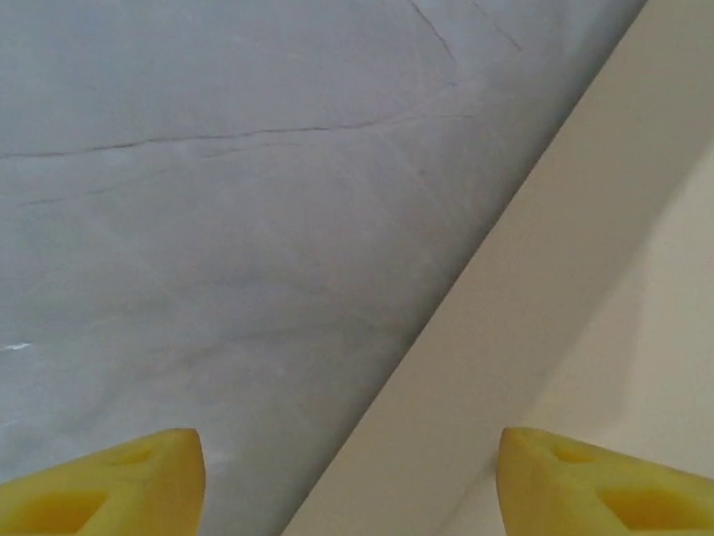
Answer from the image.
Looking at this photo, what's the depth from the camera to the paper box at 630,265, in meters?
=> 0.096
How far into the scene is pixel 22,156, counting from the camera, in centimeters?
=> 9.6
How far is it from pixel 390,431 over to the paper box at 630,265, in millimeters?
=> 60
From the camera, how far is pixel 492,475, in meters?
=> 0.099
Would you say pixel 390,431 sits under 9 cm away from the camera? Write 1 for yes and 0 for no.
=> 0
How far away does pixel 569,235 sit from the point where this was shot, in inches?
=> 4.3
